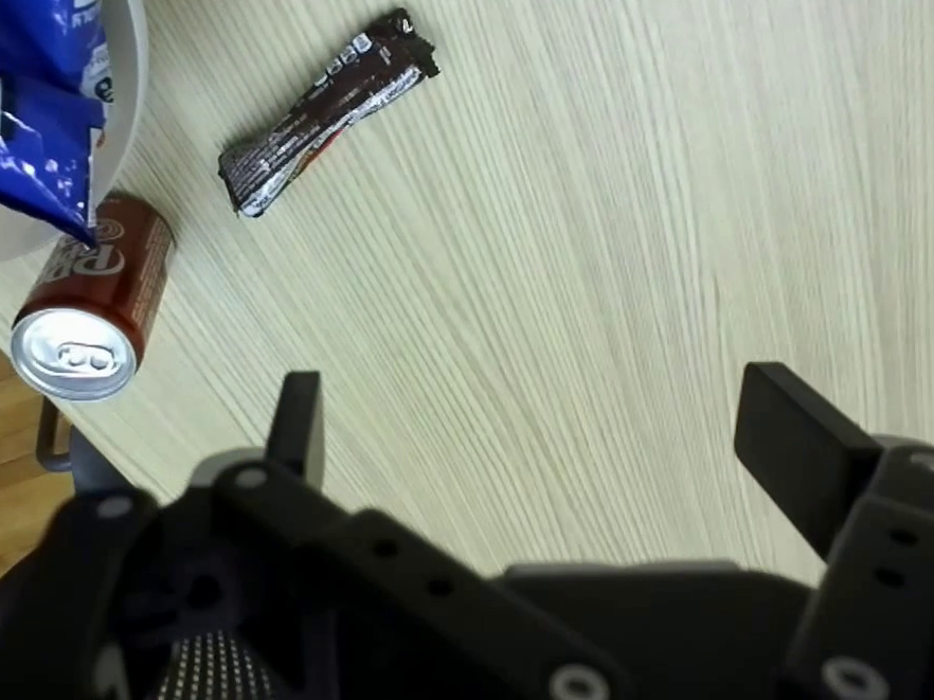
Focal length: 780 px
Taking the dark wrapped bar at column 326, row 115 as reference, does the soda can at column 109, row 282 lie to the right or left of it in the picture?
=> Left.
is the soda can at column 109, row 282 more than 0.02 meters across
=> Yep.
